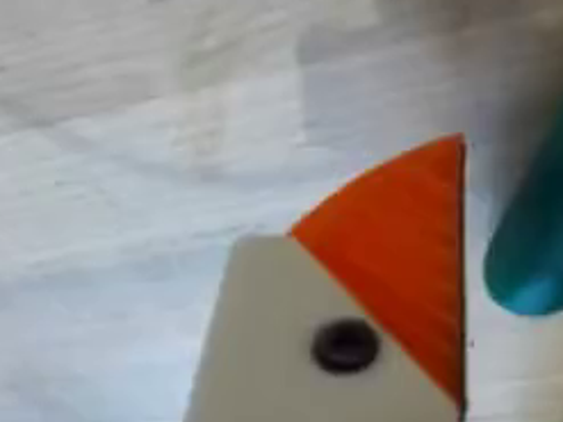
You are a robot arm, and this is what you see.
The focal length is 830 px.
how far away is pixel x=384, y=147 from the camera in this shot 20.8 cm
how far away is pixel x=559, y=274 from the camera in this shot 19.1 cm
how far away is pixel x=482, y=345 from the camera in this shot 25.3 cm
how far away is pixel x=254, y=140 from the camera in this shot 21.7 cm
